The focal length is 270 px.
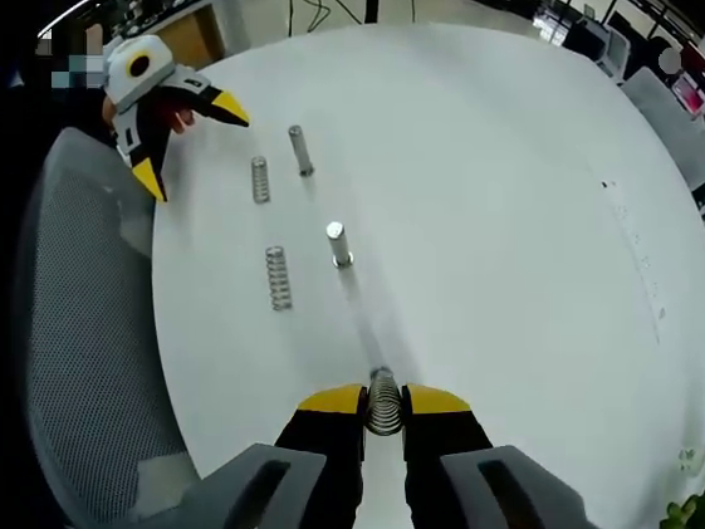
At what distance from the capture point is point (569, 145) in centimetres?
26.8

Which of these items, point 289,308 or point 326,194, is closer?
point 289,308

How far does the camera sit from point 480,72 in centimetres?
32.1

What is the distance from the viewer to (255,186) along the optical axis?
251 mm

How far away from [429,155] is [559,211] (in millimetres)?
165

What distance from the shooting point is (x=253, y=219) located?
0.241 metres

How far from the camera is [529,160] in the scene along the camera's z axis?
25.5cm

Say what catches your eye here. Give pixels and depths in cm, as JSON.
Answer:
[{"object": "spring", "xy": [385, 407], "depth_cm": 10.4}]

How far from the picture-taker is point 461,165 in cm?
25.2

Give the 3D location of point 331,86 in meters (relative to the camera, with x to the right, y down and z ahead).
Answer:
(-0.034, -0.245, 0.307)

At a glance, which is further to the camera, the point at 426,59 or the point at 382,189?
the point at 426,59

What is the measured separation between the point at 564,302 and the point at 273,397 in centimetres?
28.1

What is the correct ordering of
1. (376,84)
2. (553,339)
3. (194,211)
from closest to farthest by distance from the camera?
(553,339), (194,211), (376,84)

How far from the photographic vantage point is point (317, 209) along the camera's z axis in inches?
9.48

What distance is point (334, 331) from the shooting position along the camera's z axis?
0.204 meters

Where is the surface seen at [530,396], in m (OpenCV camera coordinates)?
(0.154, 0.116, 0.173)

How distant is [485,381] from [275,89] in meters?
0.431

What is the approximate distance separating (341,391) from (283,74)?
16.77 inches
